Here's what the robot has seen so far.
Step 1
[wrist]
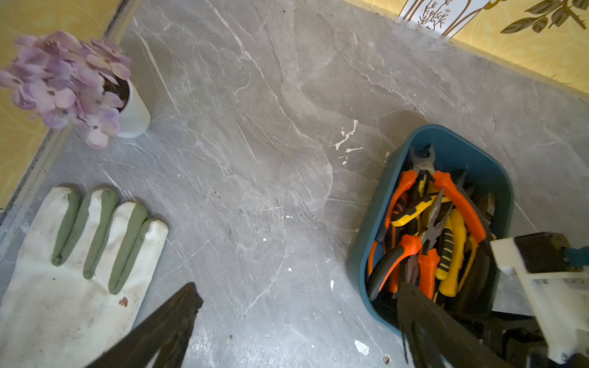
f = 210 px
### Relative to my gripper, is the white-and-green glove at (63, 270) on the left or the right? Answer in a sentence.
I'd say left.

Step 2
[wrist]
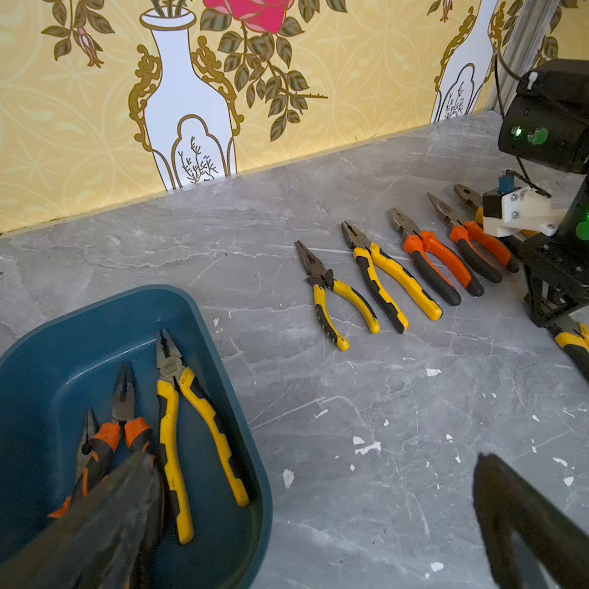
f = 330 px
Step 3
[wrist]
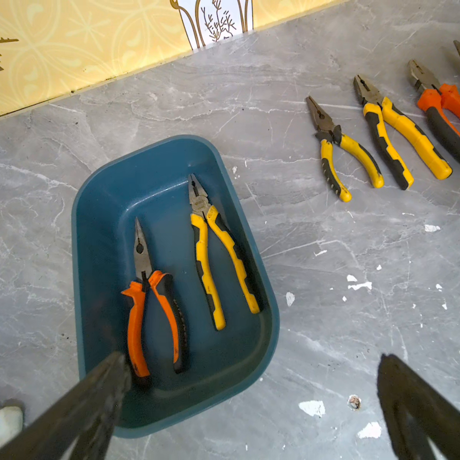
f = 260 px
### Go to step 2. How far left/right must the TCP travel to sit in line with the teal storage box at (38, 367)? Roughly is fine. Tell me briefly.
9 inches to the left, more or less.

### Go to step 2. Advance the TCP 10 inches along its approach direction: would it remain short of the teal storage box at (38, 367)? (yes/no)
no

